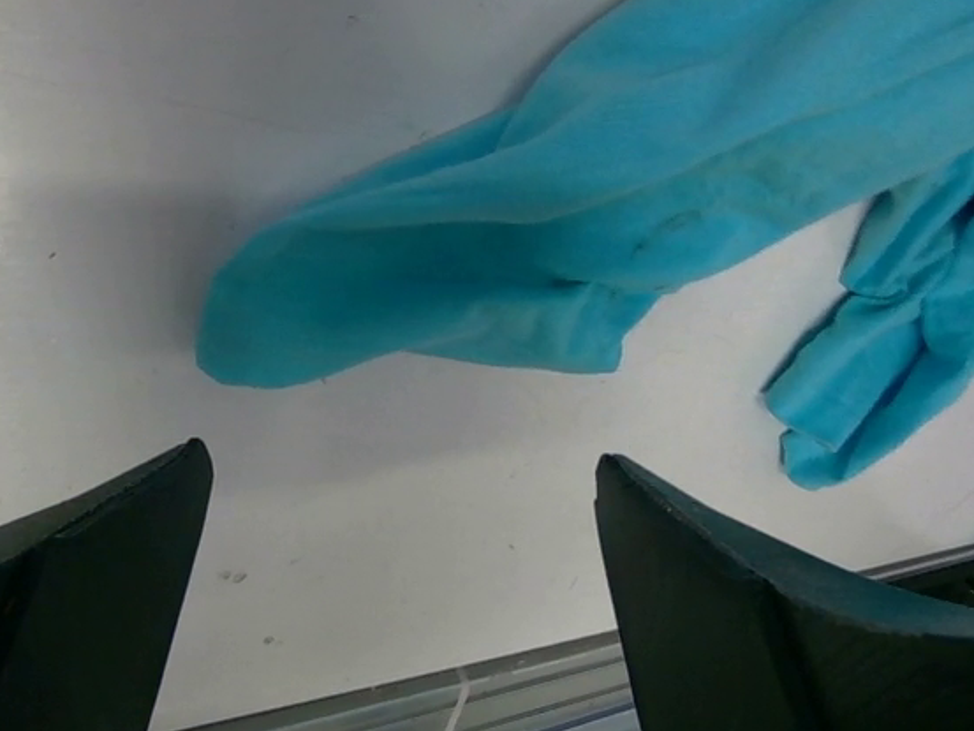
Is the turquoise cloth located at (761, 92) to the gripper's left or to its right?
right
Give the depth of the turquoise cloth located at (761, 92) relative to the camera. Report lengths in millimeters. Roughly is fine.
147 millimetres
